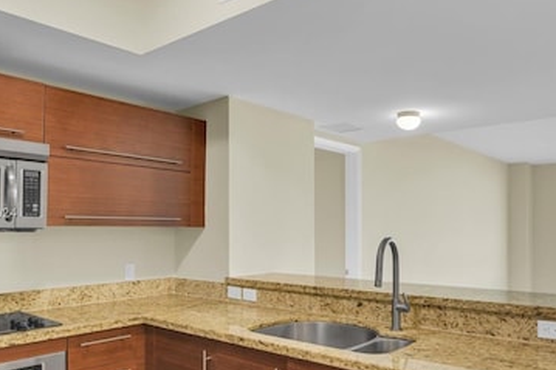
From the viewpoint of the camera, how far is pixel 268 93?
3.18 metres

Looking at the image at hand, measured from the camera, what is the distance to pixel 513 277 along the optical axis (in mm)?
8345

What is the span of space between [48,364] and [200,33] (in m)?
1.65

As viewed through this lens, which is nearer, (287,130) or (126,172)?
(126,172)

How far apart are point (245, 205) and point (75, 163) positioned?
1.07m

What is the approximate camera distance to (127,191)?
2.92 meters

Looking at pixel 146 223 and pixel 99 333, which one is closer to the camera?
pixel 99 333

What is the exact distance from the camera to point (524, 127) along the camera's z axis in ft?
17.9

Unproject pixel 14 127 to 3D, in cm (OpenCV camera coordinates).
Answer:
(-126, -27, 249)

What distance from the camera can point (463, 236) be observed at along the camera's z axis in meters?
6.72

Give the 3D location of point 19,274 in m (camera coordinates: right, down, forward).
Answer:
(-1.43, 0.51, 2.81)

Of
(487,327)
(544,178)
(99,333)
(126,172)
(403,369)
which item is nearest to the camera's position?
(403,369)

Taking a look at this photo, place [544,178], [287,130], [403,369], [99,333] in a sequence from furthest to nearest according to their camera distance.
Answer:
[544,178] → [287,130] → [99,333] → [403,369]

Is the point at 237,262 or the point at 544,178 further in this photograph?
the point at 544,178

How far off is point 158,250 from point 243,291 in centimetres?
76

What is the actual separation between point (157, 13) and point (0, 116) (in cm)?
89

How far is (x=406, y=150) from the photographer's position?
541 centimetres

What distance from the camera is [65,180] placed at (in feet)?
8.75

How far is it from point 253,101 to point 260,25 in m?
1.20

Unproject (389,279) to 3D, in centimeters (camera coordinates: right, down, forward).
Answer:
(98, 83, 416)

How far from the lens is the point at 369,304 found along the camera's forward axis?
2484mm

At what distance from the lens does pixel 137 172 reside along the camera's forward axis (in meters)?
2.97

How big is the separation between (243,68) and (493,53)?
4.24ft
